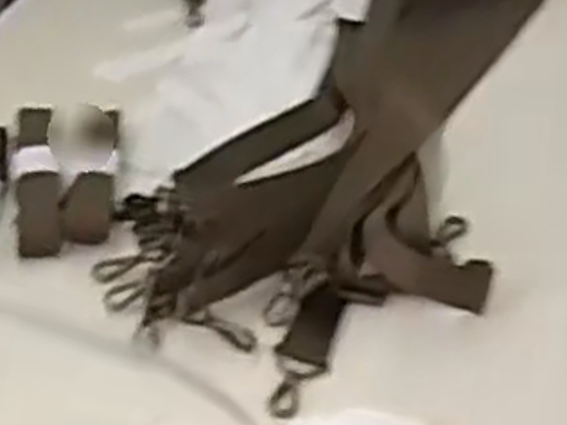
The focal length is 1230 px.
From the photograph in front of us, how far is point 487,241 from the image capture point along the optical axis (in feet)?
3.350

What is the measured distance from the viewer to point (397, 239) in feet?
3.146

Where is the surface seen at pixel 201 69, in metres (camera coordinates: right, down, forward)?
(-0.084, -0.148, 1.268)

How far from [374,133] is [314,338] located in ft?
0.792

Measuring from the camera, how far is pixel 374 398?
0.879 metres

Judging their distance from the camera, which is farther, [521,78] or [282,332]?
[521,78]

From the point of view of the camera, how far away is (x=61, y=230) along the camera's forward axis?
1011 mm

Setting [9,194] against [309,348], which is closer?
[309,348]

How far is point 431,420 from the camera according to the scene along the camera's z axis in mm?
859

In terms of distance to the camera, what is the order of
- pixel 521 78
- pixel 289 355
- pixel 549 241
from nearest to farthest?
pixel 289 355 < pixel 549 241 < pixel 521 78

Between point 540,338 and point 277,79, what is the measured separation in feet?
1.395

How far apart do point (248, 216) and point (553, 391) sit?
0.267 meters

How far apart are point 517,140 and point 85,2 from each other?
1.745 feet

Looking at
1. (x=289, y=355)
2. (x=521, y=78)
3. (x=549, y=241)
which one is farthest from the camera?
(x=521, y=78)

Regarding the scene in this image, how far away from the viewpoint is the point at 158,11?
4.487ft

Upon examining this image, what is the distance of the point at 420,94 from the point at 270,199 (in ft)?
0.770

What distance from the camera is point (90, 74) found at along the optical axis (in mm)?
1266

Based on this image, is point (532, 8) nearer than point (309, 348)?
No

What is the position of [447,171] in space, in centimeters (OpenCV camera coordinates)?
(14.1, -3.7, 110.5)

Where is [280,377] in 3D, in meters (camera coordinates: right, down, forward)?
(-0.003, 0.117, 0.889)

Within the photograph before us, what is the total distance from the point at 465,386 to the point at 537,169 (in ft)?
0.942

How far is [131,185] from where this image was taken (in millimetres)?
1069

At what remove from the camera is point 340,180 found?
103.8 centimetres
